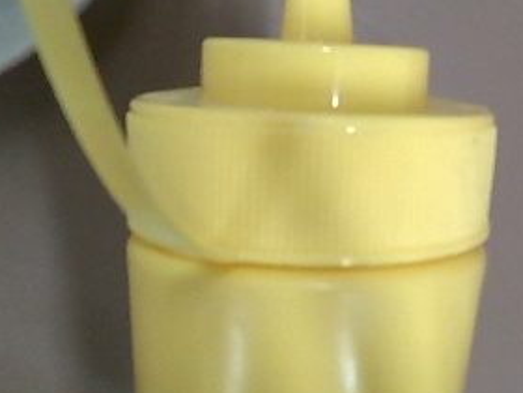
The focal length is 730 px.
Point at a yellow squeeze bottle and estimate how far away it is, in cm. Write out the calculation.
Pixel: (305, 334)
Endpoints: (133, 233), (486, 233)
Size in pixels = 486 - 133 = 353 px
True size ~ 4.7 cm
Distance from the camera = focal length * true size / size in pixels = 730 * 4.7 / 353 = 9.7 cm
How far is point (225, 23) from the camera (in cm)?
24.7
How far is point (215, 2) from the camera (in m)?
0.24
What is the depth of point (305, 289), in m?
0.09
